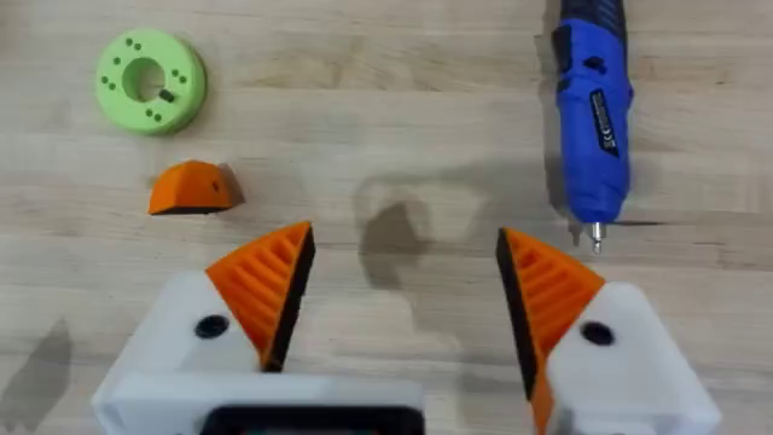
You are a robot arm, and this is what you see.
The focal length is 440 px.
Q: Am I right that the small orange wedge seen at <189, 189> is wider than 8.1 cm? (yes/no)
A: no
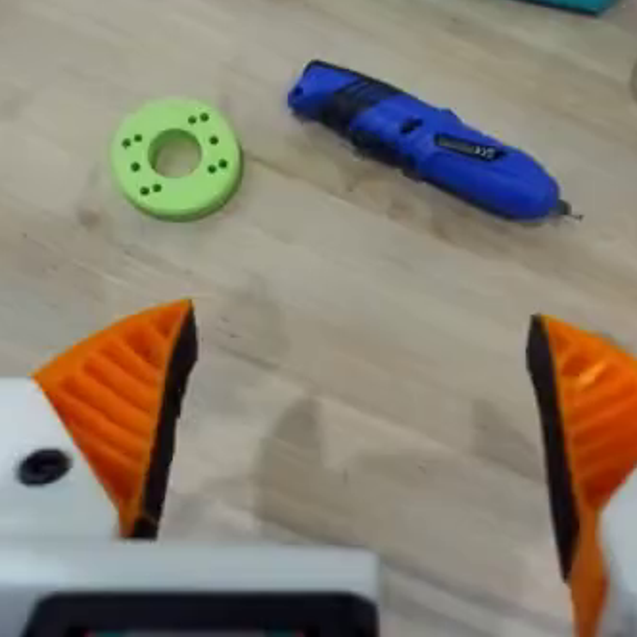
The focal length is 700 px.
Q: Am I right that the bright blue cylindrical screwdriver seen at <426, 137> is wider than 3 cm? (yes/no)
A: yes
